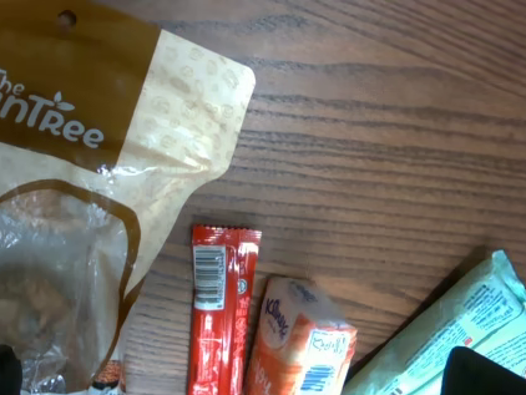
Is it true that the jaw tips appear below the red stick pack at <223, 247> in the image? yes
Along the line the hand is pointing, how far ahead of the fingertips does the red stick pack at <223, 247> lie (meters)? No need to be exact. 0.10
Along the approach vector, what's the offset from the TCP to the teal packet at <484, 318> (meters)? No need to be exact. 0.11
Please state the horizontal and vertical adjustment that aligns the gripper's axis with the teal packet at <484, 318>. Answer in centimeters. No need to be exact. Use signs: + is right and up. +14, -7
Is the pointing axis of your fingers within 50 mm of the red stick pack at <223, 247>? yes
